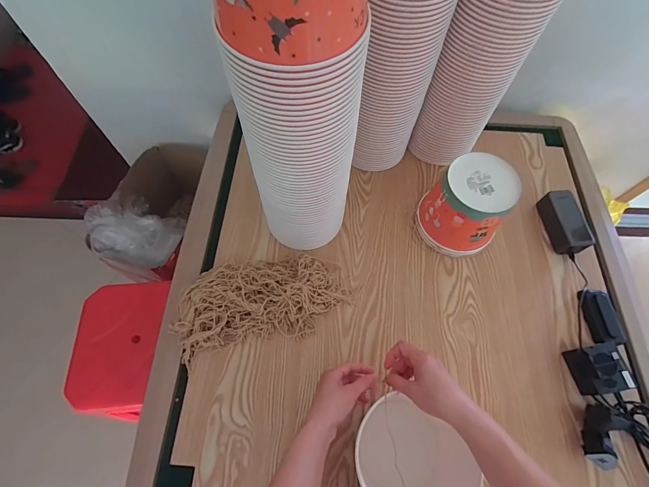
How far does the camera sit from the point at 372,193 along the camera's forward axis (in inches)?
30.09

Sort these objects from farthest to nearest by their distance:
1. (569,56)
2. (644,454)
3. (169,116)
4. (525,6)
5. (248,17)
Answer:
(569,56) > (169,116) > (644,454) > (525,6) > (248,17)

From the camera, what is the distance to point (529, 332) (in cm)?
63.7

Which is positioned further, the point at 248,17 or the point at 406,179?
the point at 406,179

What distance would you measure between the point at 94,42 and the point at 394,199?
34.12 inches

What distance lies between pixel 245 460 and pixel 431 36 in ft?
2.431

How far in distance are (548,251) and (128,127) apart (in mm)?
1204

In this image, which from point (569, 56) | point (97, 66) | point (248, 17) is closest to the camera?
point (248, 17)

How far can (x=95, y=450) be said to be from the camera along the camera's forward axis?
1.617 m

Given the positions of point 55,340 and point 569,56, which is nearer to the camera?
point 569,56

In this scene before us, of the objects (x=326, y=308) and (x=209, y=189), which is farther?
(x=209, y=189)

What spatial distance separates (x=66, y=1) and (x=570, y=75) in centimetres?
179.3

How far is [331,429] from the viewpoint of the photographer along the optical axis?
425 mm

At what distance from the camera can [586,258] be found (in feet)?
2.300

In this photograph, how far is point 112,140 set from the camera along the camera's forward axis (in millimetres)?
1065

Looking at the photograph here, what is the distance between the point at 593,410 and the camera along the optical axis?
1.771 feet

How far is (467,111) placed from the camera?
0.673 metres

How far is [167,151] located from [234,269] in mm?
688

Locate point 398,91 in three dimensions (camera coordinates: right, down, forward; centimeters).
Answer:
(13.4, -27.4, 60.2)

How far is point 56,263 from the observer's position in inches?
72.25

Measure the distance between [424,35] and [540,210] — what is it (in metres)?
0.473

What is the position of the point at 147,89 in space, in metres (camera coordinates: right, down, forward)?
(-0.530, -0.462, 1.003)

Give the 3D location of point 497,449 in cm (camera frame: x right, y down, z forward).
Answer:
(19.0, 22.7, 36.8)
